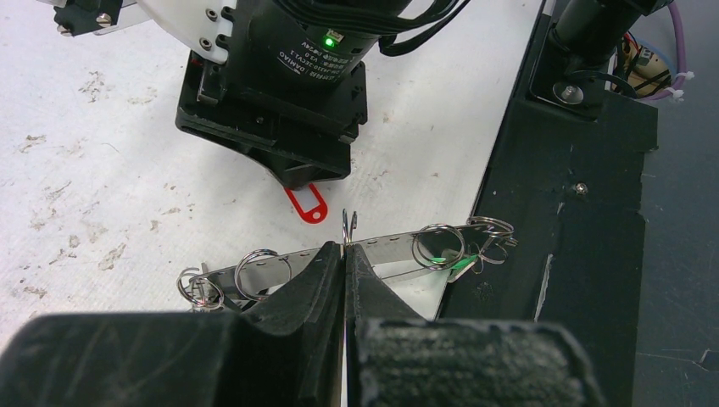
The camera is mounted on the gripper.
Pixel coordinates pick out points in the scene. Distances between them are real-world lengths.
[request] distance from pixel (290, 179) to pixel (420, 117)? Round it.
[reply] Approx. 6 inches.
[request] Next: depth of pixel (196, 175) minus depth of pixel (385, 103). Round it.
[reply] Approx. -2 inches.
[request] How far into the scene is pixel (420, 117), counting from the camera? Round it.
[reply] Approx. 13 inches.
